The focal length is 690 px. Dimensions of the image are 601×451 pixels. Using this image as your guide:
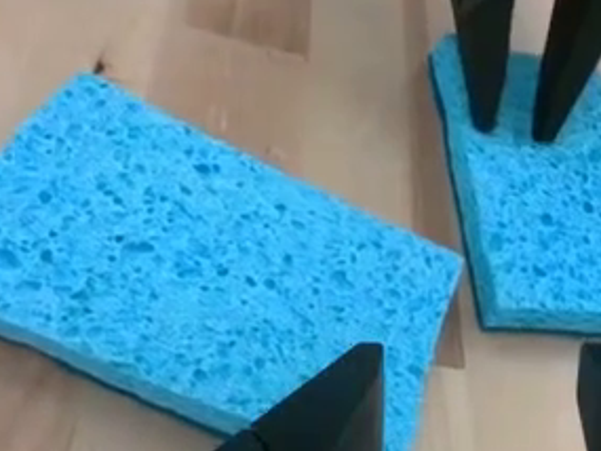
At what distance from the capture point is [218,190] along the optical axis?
161 millimetres

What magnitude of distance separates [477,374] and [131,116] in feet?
0.342

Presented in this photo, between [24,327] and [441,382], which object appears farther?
[441,382]

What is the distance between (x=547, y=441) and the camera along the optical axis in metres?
0.163

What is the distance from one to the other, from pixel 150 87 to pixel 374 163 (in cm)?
6.5

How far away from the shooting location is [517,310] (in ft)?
0.559

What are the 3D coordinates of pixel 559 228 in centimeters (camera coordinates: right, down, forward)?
(7.5, 0.1, 18.9)

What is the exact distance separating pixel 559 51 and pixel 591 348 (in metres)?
0.133

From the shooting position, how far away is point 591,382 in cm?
9.2

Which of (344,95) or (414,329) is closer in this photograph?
(414,329)

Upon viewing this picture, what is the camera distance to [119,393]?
0.148m

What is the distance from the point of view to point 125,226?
0.496 feet

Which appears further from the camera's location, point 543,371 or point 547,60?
point 547,60

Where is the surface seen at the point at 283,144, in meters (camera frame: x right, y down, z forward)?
(-0.004, -0.023, 0.199)

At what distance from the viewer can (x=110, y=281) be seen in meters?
0.144

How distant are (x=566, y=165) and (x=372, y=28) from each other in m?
0.083

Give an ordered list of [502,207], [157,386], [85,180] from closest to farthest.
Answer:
[157,386] → [85,180] → [502,207]

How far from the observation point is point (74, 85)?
169mm

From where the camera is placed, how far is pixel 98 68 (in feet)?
0.648

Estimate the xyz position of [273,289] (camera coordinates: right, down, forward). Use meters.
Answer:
(-0.005, 0.014, 0.150)

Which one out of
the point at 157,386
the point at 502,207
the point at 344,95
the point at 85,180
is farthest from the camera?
the point at 344,95

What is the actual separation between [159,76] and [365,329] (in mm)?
97

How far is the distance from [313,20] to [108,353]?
0.461 feet
